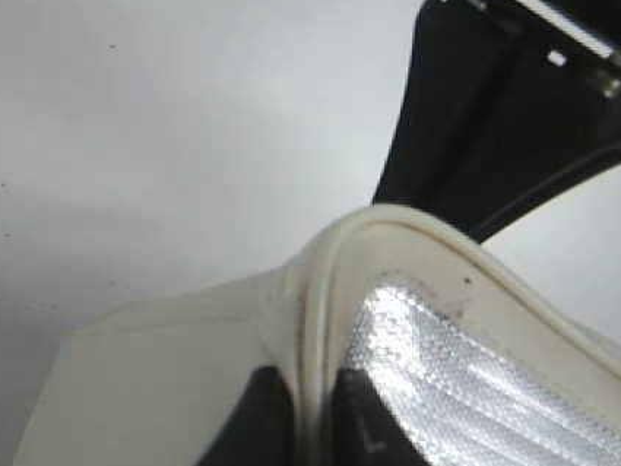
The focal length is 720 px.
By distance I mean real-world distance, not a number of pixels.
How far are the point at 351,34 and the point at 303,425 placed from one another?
0.940ft

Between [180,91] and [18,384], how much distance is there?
0.448 ft

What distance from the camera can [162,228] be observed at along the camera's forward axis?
284 millimetres

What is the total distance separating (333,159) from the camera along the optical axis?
1.077ft

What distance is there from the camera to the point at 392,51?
36.5cm

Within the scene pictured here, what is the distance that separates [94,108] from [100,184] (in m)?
0.034

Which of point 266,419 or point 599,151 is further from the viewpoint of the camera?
point 599,151

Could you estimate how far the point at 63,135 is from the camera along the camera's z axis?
281 millimetres

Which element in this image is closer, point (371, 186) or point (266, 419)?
point (266, 419)

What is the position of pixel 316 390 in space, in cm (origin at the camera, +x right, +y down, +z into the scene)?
(0.1, 2.3, 10.8)

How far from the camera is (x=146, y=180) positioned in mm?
289

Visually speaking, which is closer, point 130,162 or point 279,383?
point 279,383

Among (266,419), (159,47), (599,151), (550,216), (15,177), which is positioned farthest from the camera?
(550,216)

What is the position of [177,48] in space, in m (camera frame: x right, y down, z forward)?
(-0.059, -0.081, 0.315)

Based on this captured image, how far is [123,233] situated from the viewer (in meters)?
0.278

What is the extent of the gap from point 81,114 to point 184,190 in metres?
0.051

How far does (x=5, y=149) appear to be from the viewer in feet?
0.887

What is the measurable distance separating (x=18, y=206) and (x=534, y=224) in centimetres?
24.1

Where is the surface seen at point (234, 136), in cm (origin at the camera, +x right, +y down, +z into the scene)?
(-3.3, -4.2, 31.2)

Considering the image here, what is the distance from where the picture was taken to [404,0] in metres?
0.381

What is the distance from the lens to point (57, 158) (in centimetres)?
27.7

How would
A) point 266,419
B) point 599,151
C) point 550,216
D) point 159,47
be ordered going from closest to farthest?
point 266,419 < point 599,151 < point 159,47 < point 550,216

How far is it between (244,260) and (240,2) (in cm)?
12.8
